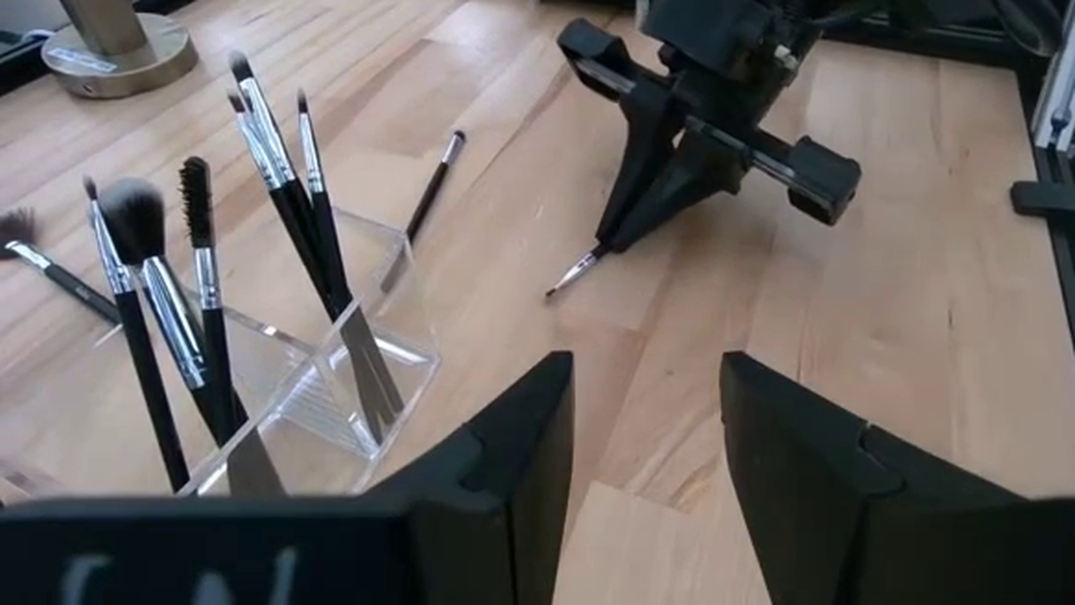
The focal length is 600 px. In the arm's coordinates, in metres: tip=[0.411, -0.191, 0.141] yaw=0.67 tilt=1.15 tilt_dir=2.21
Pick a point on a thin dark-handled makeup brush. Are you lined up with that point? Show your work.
Thin dark-handled makeup brush: pixel (137, 336)
Spot straight below the gripper: below the picture
Gap right in the picture ≈ -0.157 m
Gap up in the picture ≈ 0.062 m
Picture right, in the arm's axes = (cos(yaw), sin(yaw)) = (cos(0.67), sin(0.67)) = (0.784, 0.621)
Picture up, in the arm's axes = (-sin(yaw), cos(yaw)) = (-0.621, 0.784)
Move = gap right × picture right + gap up × picture up = -0.157 × (0.784, 0.621) + 0.062 × (-0.621, 0.784) = (-0.162, -0.049) m
Target = tip + move = (0.411, -0.191) + (-0.162, -0.049) = (0.249, -0.240) m
Distance to move = √((-0.162)² + (-0.049)²) = 0.169 m
Lined up (within 0.02 m)? 0.169 ≥ 0.02, so no
